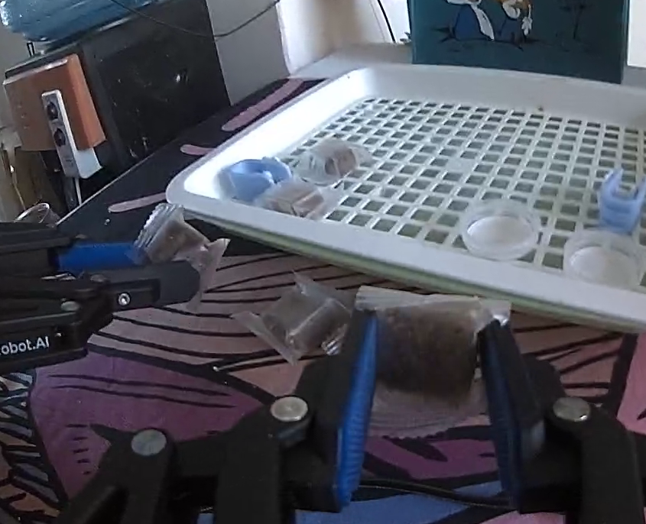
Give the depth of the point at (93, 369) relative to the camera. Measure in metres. 0.228
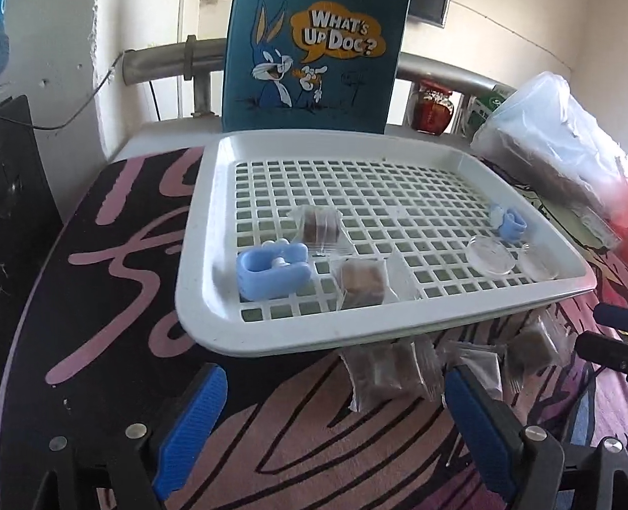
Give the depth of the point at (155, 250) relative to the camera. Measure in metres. 0.201
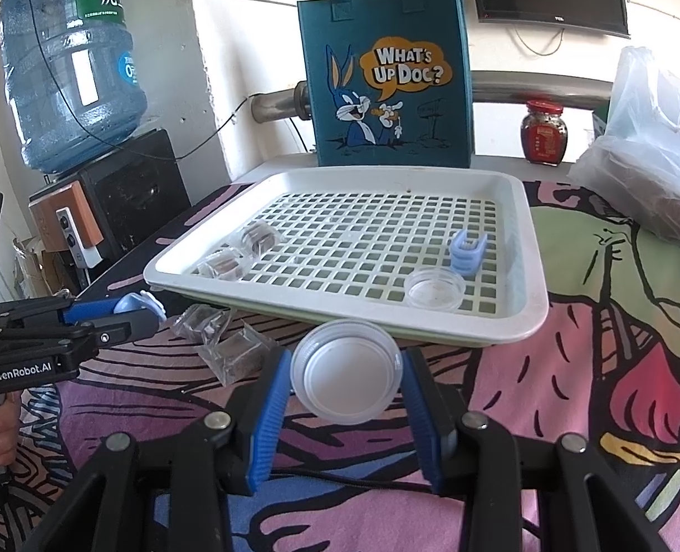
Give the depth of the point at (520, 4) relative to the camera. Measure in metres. 0.936
